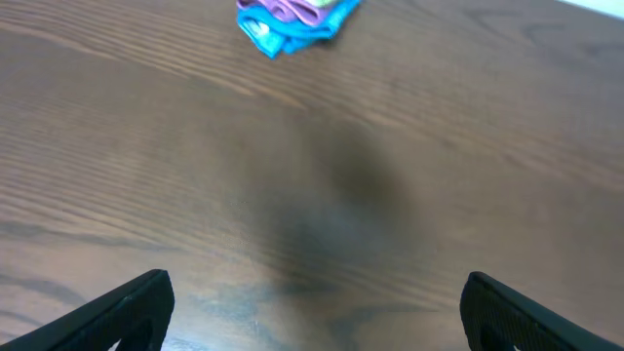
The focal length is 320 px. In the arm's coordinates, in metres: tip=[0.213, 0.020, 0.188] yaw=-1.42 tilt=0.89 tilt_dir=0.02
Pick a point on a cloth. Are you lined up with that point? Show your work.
Cloth: at (276, 35)
Where the gripper would land if it went straight down: (275, 308)
Offset right in the image ≈ -0.018 m
Offset up in the image ≈ 0.295 m
Image right, in the arm's axes = (cos(yaw), sin(yaw)) = (cos(-1.42), sin(-1.42)) = (0.150, -0.989)
Image up, in the arm's axes = (-sin(yaw), cos(yaw)) = (0.989, 0.150)
Move = offset right × image right + offset up × image up = -0.018 × (0.150, -0.989) + 0.295 × (0.989, 0.150) = (0.289, 0.062) m
Goal = tip + move = (0.213, 0.020) + (0.289, 0.062) = (0.502, 0.082) m
Distance to move = √(0.289² + 0.062²) = 0.296 m
Lined up (within 0.02 m)? 0.296 ≥ 0.02, so no
